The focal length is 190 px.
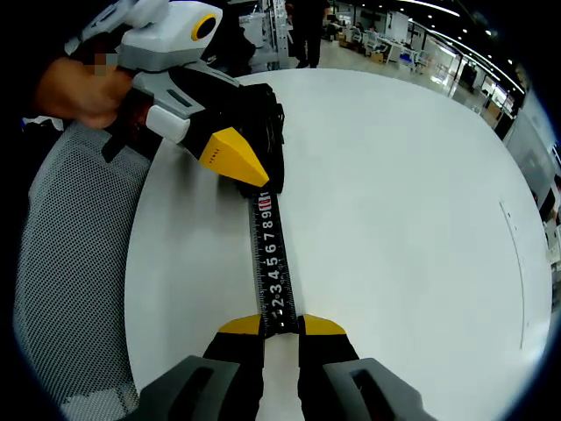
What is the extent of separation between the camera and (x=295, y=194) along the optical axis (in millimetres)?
171

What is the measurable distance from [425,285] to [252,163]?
0.18 m

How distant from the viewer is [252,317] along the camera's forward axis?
0.312 ft

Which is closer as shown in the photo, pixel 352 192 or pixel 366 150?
pixel 352 192

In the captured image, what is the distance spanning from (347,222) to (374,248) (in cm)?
3.4

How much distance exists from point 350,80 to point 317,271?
409mm

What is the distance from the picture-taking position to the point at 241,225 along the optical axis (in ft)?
0.53

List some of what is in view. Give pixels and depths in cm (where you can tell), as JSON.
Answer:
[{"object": "grey mesh chair", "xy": [71, 262]}, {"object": "blade", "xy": [269, 255], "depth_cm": 12.3}]

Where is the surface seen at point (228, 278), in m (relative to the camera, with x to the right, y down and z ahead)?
(-0.044, 0.045, 0.142)

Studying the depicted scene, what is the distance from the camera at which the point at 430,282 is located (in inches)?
4.90

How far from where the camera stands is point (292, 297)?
11.1cm

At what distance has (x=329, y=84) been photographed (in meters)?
0.28

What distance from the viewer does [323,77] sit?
1.002 ft

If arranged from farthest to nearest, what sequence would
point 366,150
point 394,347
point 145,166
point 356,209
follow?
point 145,166 > point 366,150 > point 356,209 > point 394,347

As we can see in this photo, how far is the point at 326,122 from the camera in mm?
219

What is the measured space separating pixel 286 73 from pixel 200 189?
0.36 metres

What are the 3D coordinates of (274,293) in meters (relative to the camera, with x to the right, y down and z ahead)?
(-0.005, 0.044, 0.111)

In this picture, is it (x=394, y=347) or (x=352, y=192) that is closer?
(x=394, y=347)
